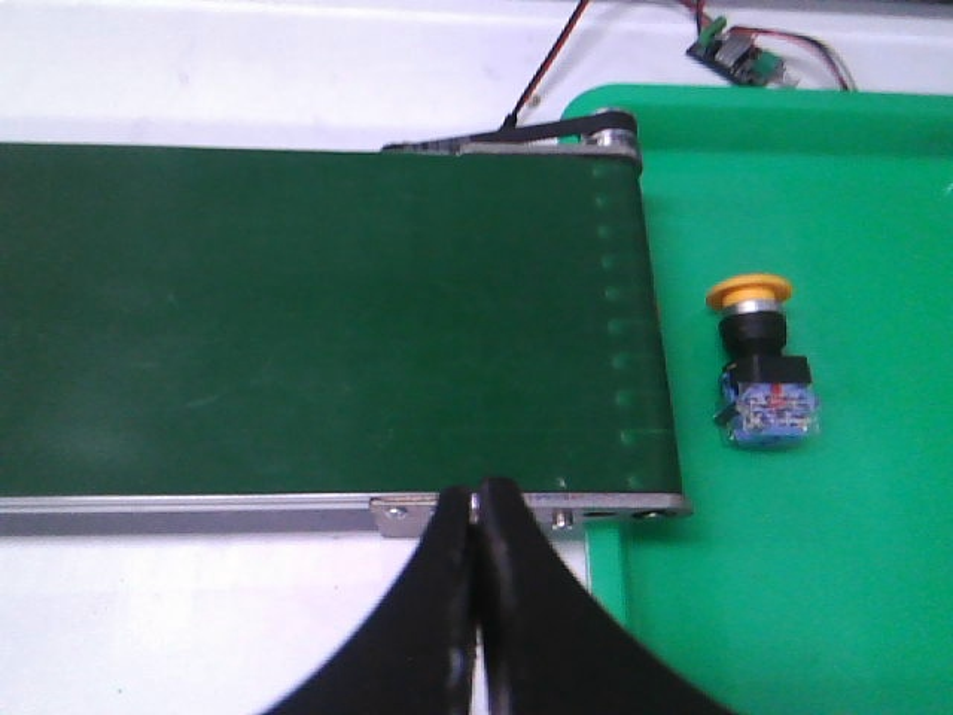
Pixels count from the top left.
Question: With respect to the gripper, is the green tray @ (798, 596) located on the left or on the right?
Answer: right

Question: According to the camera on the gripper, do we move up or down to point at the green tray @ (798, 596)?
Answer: down

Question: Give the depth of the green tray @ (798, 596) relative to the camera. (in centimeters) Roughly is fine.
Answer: 31 cm

